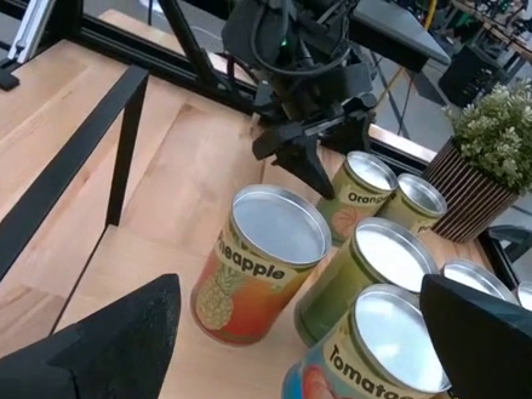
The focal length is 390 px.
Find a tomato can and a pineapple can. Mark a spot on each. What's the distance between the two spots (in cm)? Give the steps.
Tomato can: pixel (371, 352), depth ≈ 20.6 cm
Pineapple can: pixel (253, 262), depth ≈ 24.0 cm
Offset in the image plane ≈ 7.7 cm
Depth offset = 24.0 − 20.6 = 3.4 cm
Total distance = √(offset in the image plane² + depth offset²) = √(7.7² + 3.4²) = 8.4 cm
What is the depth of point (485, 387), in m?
0.08
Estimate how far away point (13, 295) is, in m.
0.29
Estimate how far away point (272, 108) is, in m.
0.62
